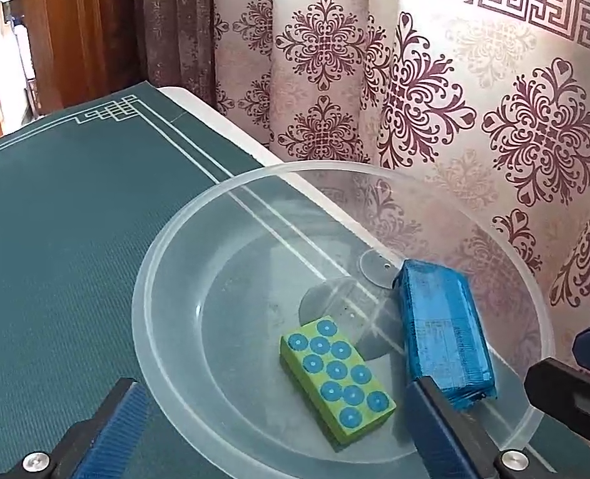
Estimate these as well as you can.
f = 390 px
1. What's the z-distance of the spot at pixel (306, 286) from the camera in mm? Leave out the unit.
230
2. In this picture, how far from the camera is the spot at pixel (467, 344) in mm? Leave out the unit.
177
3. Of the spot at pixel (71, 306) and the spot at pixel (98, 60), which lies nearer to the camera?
spot at pixel (71, 306)
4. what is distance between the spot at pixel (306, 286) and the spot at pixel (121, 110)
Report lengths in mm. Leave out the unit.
338
